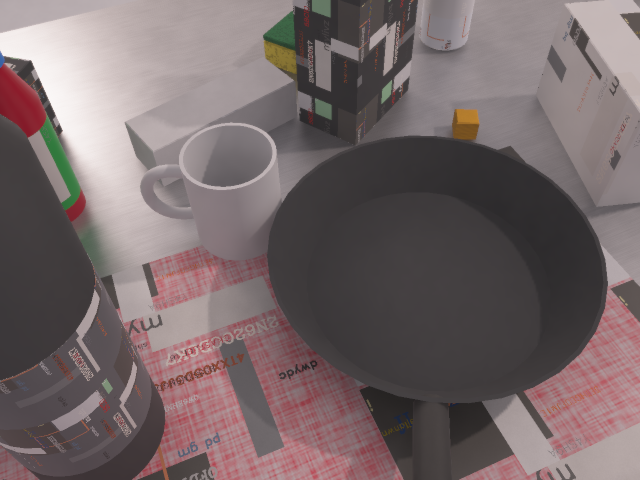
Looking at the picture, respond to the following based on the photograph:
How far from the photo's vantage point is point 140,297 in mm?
473

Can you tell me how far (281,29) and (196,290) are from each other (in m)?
0.314

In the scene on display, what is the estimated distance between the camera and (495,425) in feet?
1.321

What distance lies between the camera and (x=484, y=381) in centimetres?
41.8

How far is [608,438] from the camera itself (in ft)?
1.299

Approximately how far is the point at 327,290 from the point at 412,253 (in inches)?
3.02

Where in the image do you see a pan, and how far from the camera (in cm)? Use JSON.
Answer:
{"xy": [437, 276], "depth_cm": 47.5}

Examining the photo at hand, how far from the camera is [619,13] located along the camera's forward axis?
1.739 feet

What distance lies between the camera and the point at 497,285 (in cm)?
46.8

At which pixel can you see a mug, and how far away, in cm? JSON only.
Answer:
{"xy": [230, 209], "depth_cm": 44.6}

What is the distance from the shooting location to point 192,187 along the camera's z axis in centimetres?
44.1

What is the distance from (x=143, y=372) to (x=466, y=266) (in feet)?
0.837

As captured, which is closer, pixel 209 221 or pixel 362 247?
pixel 209 221

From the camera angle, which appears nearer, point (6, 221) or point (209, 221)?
point (6, 221)

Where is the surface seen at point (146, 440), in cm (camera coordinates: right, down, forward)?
(-10.7, 12.4, 37.8)

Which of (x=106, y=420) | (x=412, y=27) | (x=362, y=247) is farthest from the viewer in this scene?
(x=412, y=27)

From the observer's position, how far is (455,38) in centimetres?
65.6

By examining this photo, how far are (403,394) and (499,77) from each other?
0.402 metres

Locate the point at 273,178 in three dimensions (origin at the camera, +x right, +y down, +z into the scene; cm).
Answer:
(-3.4, -4.6, 45.3)
